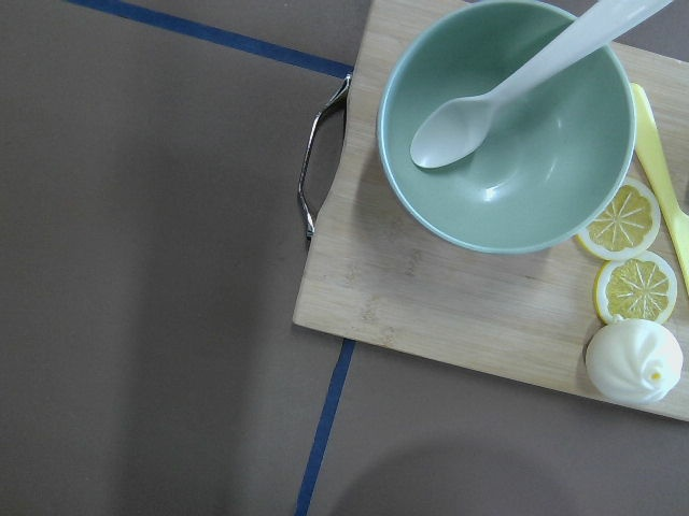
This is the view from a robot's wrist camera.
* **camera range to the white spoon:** 30.1 cm
